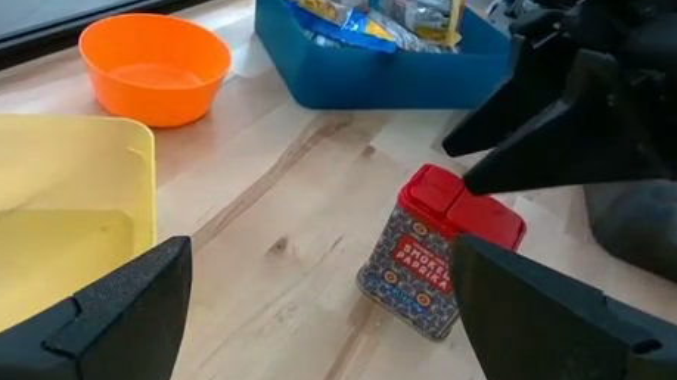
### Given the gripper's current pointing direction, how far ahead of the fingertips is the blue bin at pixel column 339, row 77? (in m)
0.337

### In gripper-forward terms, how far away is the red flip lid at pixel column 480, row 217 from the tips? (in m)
0.134

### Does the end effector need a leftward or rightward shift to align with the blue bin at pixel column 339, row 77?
right

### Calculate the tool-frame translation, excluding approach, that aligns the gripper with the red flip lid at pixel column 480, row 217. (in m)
right 0.096, down 0.054

